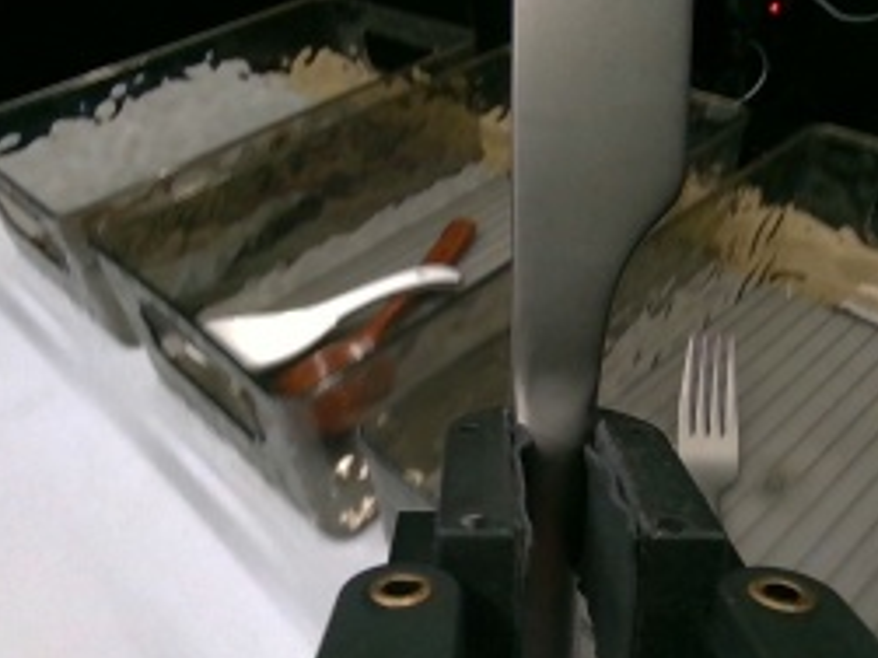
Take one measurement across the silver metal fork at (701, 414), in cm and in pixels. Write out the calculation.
Physical span: about 2.2 cm
Endpoints: (680, 414), (736, 414)
Apparent span = 736 - 680 = 56 px
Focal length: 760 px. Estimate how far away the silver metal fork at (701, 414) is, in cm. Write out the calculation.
Depth = focal length * physical span / apparent span = 760 * 2.2 / 56 = 29.9 cm
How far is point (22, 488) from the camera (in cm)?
32.2
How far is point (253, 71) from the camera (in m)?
0.516
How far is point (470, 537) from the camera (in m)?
0.073
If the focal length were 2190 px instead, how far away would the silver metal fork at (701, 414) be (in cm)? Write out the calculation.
Depth = focal length * physical span / apparent span = 2190 * 2.2 / 56 = 86.0 cm
